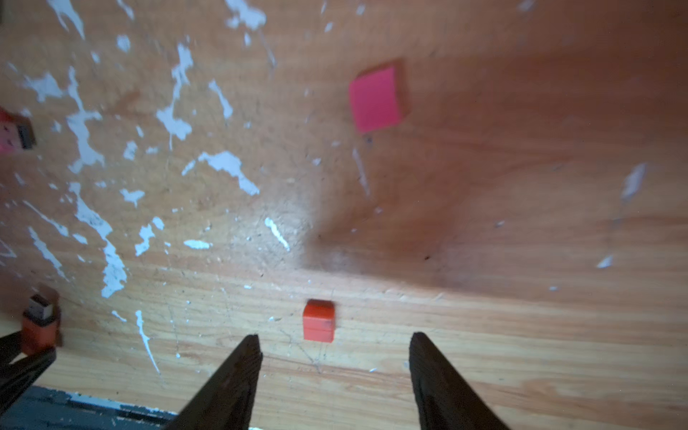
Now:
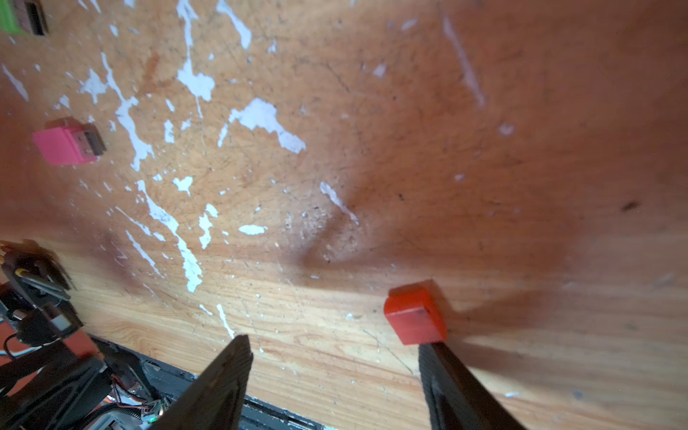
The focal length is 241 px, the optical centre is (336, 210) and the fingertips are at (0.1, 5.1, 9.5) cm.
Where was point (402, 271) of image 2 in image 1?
[314, 285]
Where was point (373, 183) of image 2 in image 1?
[303, 225]
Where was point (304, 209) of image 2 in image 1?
[249, 234]
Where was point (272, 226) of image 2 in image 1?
[217, 244]
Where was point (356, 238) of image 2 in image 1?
[286, 260]
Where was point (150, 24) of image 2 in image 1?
[140, 70]
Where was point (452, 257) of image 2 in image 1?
[346, 278]
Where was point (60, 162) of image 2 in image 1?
out of view
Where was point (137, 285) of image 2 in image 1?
[20, 288]
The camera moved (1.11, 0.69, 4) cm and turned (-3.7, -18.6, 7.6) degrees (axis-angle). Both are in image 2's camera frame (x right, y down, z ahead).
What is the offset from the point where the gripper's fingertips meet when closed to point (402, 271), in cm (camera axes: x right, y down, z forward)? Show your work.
Match in image 1: (314, 285)
Lens distortion: small
Without the rotation = (314, 285) rotated by (3.7, 18.6, -7.6) degrees = (402, 267)
Disparity in y = 267 − 271 = -4 px, too small to triangulate
Depth ≈ 8.9 cm
Right of the camera ≈ 2.4 cm
Down from the camera ≈ 2.1 cm
From the fingertips = (right, down, depth) − fingertips = (2.4, 2.1, 8.9) − (0.1, 5.1, 9.5) = (2.3, -3.0, -0.6) cm
Between the fingers? no
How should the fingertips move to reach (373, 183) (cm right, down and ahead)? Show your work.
Match in image 1: (303, 225)
Lens distortion: small, but non-square pixels can throw off triangulation
Depth ≈ 8.0 cm
Right of the camera = (x − centre x) × depth ÷ focal length = (373 − 336) × 8.0 ÷ 241 = 1.2 cm
Down from the camera = (y − centre y) × depth ÷ focal length = (183 − 210) × 8.0 ÷ 241 = -0.9 cm
From the fingertips = (right, down, depth) − fingertips = (1.2, -0.9, 8.0) − (0.1, 5.1, 9.5) = (1.1, -6.0, -1.5) cm
Between the fingers? no
